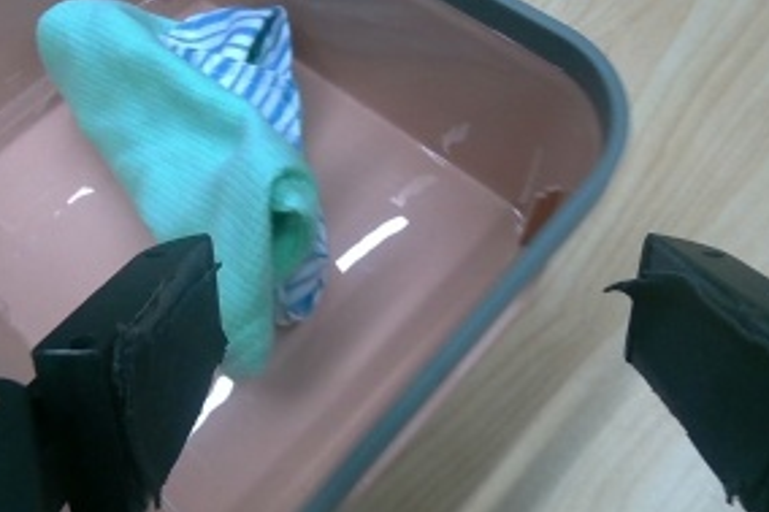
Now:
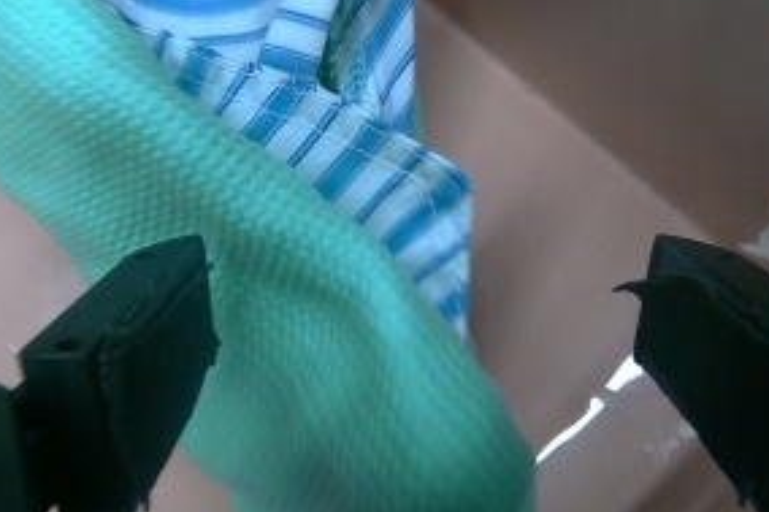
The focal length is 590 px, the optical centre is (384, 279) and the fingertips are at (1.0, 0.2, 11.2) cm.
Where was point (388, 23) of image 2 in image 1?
[281, 55]
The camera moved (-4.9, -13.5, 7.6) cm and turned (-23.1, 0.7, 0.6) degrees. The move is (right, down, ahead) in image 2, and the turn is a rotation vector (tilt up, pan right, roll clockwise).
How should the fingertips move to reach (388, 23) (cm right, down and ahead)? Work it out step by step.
In image 1: (281, 55)
Lens distortion: small
Without the rotation = (281, 55) rotated by (23.1, -0.7, -0.6) degrees = (237, -288)
Parallax in y = -288 − 23 = -311 px
Pixels from centre = -288 − 279 = -567 px
Depth = (focal length × move down − pixels from centre × move ahead) / parallax = (590 × (-13.5) − (-567) × 7.6) / (-311) = (-7965 − (-4309.2)) / (-311) = -3655.8 / (-311) = 11.8 cm
Right of the camera = (x − centre x) × depth / focal length = (388 − 384) × 11.8 / 590 = 0.1 cm
Down from the camera = (y − centre y) × depth / focal length = (23 − 279) × 11.8 / 590 = -5.1 cm
From the fingertips = (right, down, depth) − fingertips = (0.1, -5.1, 11.8) − (1.0, 0.2, 11.2) = (-0.9, -5.3, 0.6) cm
Is that point where the fingertips would close? no
